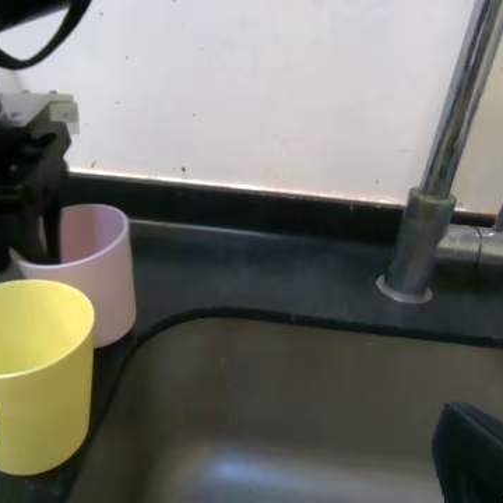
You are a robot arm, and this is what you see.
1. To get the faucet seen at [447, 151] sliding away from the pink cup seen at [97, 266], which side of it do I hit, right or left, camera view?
Left
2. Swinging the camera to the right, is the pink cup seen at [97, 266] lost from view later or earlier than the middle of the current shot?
Earlier
